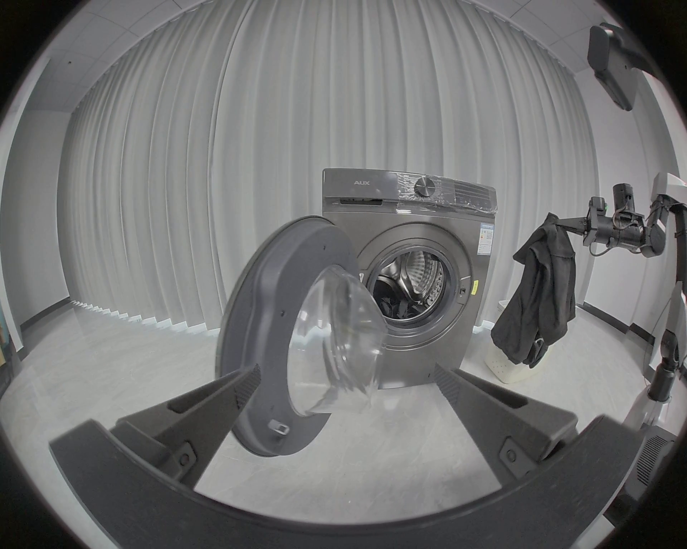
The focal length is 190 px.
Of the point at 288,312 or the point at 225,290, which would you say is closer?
the point at 288,312

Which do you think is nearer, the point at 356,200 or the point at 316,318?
the point at 316,318

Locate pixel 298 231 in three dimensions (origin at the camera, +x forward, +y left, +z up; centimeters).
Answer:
(24.3, 6.1, 5.8)

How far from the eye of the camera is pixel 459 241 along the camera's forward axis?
0.552 m

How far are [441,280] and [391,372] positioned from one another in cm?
42.3

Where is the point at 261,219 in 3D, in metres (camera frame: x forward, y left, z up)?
(0.882, 0.420, 0.279)

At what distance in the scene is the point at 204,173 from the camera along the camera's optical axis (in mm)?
793

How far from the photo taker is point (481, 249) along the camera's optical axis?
1.830ft

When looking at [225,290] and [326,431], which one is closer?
[326,431]

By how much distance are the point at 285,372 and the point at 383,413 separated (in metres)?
0.630

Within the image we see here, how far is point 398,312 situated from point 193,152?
1365mm

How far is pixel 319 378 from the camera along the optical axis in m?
0.243

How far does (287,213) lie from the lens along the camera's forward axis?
0.882 meters

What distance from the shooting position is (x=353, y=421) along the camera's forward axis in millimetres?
584

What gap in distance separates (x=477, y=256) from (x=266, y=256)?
0.669m

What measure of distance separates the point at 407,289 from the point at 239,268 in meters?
0.920

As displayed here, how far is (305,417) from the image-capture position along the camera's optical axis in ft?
0.875

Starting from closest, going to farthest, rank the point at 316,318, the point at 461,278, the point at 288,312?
the point at 288,312, the point at 316,318, the point at 461,278

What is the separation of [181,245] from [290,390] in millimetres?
1195

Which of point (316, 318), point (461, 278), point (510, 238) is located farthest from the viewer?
point (510, 238)

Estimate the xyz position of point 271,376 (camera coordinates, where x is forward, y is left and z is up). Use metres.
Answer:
(0.190, 0.082, -0.119)

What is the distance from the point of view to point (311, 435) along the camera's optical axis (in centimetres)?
28.5

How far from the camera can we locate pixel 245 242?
0.918m
